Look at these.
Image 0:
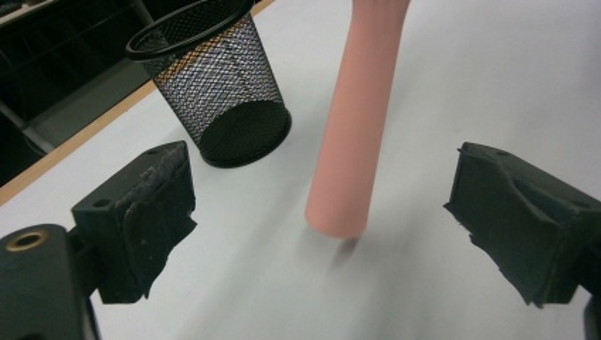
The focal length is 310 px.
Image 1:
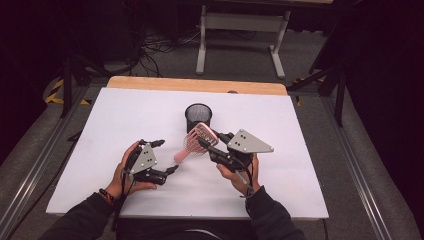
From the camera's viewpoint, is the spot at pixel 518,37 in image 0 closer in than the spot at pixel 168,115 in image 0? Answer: Yep.
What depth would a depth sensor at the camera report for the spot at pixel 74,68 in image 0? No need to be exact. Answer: About 1423 mm.
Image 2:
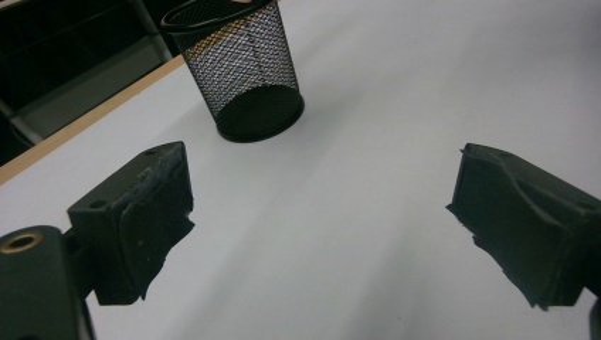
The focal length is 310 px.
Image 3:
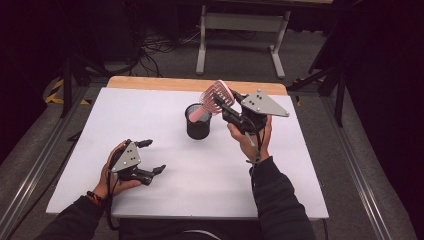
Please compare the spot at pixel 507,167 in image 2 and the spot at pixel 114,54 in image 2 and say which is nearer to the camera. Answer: The spot at pixel 507,167 in image 2.
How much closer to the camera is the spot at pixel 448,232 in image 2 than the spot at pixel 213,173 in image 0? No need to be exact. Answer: 82 mm.
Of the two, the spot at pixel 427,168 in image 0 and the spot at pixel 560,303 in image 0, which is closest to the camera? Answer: The spot at pixel 560,303 in image 0.
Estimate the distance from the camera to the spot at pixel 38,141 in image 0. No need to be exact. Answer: About 1300 mm.
